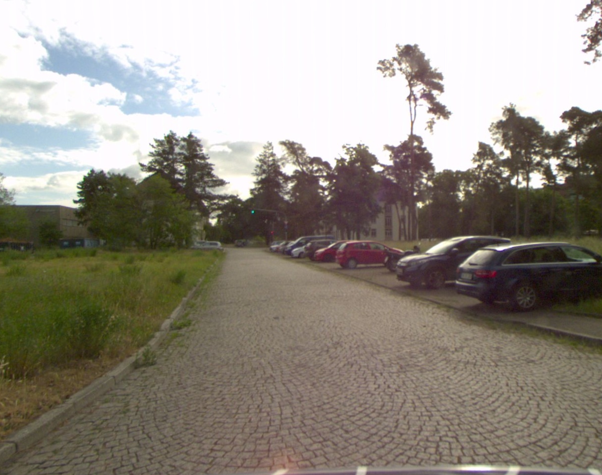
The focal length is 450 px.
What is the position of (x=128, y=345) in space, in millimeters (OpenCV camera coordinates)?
(-2503, 1628, 7220)

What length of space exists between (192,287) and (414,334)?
953 cm

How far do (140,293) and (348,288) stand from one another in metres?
6.76

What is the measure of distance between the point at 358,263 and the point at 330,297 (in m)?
11.4

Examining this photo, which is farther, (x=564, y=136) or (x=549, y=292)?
(x=564, y=136)

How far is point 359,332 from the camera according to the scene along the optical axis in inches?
309

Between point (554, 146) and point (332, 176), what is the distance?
31.9 m

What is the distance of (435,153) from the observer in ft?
232

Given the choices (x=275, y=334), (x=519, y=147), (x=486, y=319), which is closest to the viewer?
(x=275, y=334)

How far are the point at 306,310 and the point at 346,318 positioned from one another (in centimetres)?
144

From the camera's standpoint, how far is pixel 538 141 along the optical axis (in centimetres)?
6232

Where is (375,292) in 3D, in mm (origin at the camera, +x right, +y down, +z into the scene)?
(2448, 1748, 14011)

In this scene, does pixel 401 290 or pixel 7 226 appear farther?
pixel 7 226

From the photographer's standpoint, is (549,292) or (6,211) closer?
(549,292)

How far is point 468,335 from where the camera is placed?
7.50 metres

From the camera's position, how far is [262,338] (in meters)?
7.98

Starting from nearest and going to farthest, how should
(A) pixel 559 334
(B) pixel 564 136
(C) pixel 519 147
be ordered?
(A) pixel 559 334 < (B) pixel 564 136 < (C) pixel 519 147

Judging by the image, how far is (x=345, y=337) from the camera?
7586 millimetres

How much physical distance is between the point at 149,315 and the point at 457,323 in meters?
6.41

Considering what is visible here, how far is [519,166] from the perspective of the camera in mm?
59312

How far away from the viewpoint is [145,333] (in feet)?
26.9

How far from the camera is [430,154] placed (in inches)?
2781

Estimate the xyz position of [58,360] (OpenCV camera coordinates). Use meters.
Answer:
(-2.86, 1.50, 5.93)
